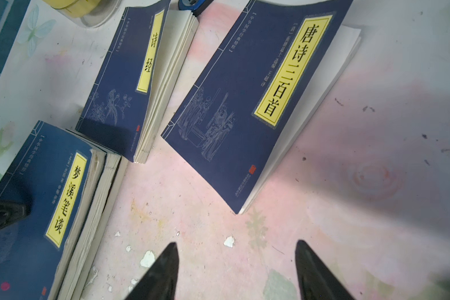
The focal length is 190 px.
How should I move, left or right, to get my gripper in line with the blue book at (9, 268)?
Left
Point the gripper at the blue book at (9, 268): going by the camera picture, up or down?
Down
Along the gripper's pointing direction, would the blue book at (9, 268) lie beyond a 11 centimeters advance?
No
